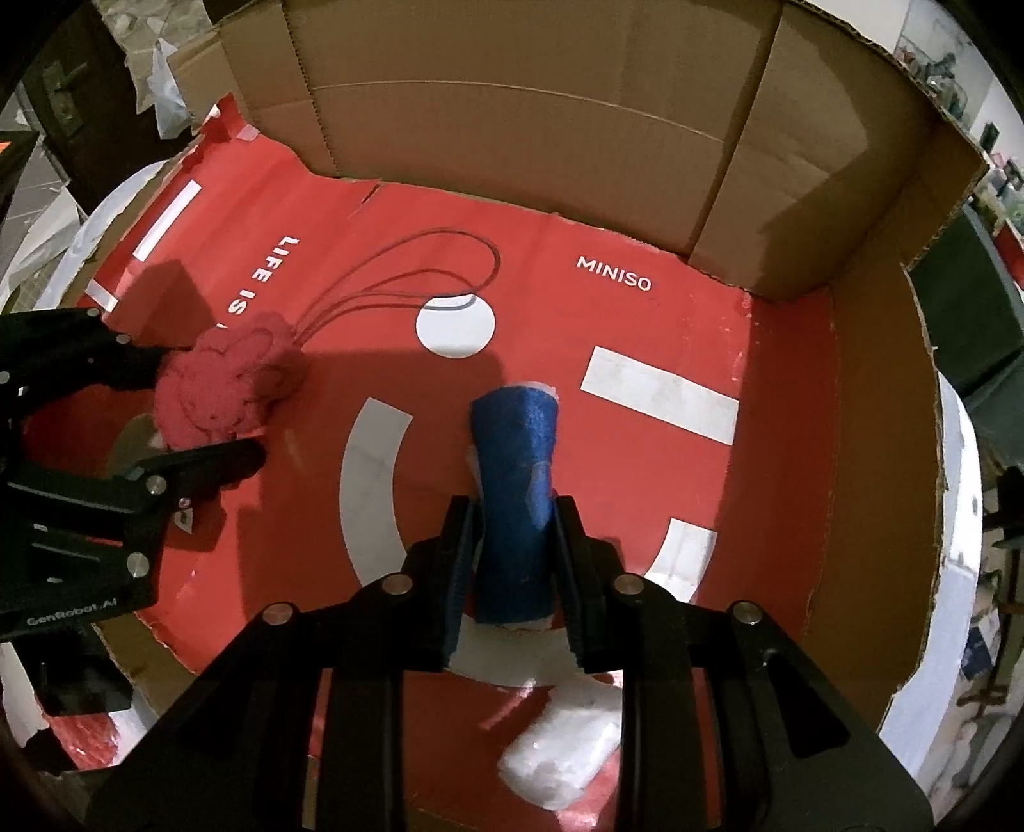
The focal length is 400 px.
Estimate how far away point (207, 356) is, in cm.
11.6
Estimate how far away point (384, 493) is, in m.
0.130
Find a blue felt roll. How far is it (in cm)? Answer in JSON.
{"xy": [510, 420], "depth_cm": 12.1}
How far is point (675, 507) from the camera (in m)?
0.129
